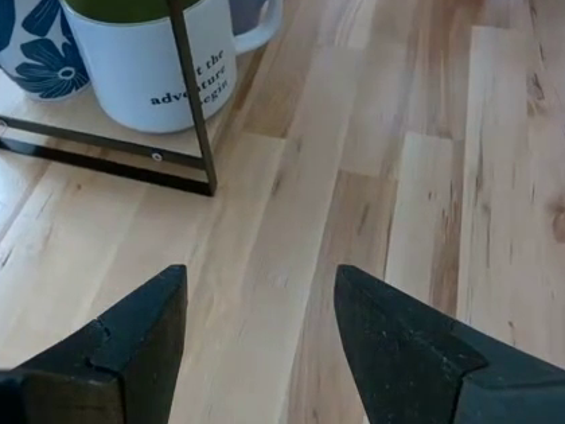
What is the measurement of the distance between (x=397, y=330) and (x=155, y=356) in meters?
0.04

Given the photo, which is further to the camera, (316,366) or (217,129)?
(217,129)

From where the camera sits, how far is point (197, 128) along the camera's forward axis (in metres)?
0.25

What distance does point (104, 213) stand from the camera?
1.012 ft

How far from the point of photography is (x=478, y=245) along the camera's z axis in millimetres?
304

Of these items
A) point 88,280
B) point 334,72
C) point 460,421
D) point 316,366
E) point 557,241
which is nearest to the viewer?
point 460,421

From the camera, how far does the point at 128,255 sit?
292mm

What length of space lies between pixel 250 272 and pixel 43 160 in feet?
0.64

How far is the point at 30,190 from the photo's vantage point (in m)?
0.32

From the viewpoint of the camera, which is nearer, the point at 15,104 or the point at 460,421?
the point at 460,421

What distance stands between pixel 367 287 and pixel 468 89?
1.101 ft

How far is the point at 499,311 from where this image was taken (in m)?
0.28

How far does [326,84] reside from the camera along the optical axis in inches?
14.98

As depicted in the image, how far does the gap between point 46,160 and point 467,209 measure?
0.32 meters

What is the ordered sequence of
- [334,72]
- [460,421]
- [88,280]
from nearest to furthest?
[460,421] → [88,280] → [334,72]

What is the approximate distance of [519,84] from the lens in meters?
0.38

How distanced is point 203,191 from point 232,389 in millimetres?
139

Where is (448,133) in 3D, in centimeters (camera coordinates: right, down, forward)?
(12.6, -6.0, 35.4)

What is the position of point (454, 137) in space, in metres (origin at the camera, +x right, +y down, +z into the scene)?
(0.130, -0.057, 0.352)

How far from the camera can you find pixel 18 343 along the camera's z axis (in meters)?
0.26

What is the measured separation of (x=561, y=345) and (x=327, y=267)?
0.14m

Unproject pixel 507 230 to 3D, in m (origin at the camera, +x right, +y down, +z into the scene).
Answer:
(0.148, 0.013, 0.310)

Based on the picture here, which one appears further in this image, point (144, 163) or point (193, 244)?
point (144, 163)
